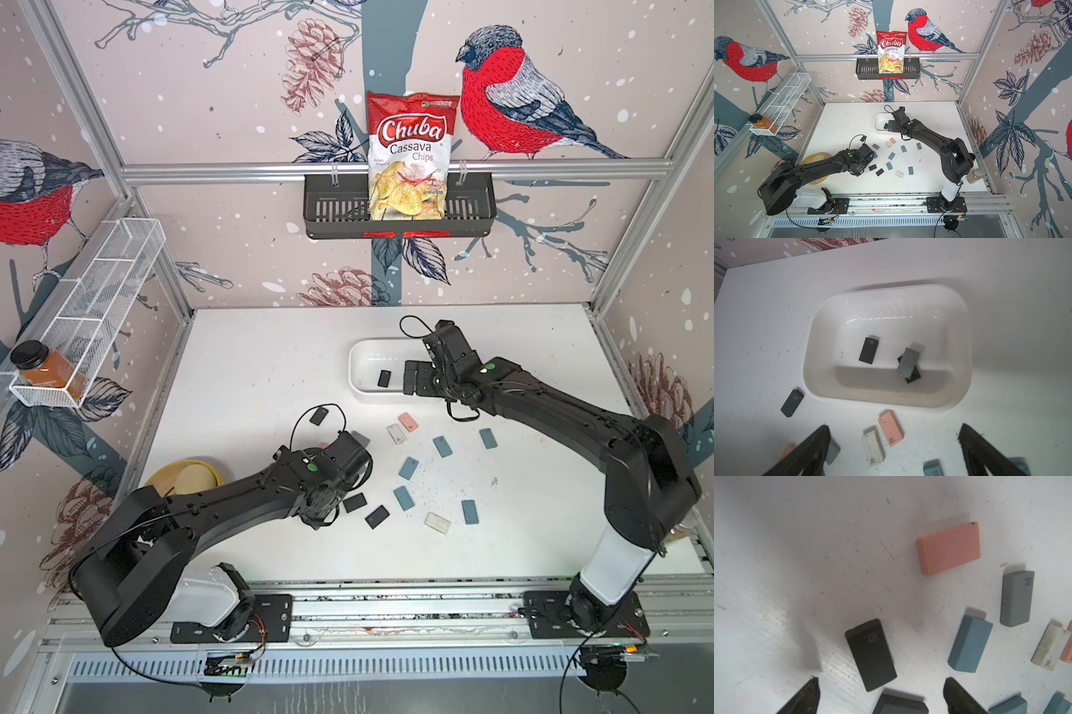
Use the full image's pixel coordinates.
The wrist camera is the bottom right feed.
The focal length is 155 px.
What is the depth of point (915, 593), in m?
0.117
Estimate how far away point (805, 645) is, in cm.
10.3
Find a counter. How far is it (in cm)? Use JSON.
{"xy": [755, 558], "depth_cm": 8.6}
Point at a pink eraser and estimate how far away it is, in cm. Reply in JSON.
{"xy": [948, 547], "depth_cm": 10.5}
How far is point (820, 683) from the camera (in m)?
0.111
